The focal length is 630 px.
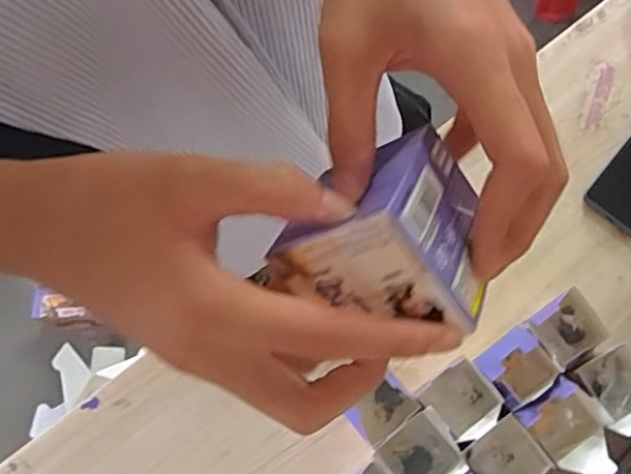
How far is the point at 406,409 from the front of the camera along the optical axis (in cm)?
61.3

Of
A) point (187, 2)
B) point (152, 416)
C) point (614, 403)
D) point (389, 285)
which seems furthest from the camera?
point (152, 416)

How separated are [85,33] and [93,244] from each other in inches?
5.08

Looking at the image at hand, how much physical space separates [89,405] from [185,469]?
12.1 centimetres

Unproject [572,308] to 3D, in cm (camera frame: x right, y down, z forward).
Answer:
(25.6, 7.2, 59.7)

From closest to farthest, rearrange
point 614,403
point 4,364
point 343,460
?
point 614,403 → point 343,460 → point 4,364

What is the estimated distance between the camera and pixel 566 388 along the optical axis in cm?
54.3

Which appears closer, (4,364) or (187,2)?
(187,2)

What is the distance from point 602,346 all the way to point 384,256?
18.08 inches

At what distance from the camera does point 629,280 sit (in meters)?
0.624

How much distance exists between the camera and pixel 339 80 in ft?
0.766

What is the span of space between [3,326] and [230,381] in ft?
6.131

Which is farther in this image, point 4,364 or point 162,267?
point 4,364

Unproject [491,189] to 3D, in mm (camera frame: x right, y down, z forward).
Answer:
(63, -17, 216)

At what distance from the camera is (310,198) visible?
0.731 ft

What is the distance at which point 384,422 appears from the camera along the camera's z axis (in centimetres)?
62.5

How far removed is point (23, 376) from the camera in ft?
6.142

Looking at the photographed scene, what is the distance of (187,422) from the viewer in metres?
0.697

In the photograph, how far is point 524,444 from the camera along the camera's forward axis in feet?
1.946

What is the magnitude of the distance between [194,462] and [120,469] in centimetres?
7.8

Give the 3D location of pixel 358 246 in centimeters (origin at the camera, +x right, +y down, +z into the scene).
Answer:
(1.5, 0.3, 21.1)

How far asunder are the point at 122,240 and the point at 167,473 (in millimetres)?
533
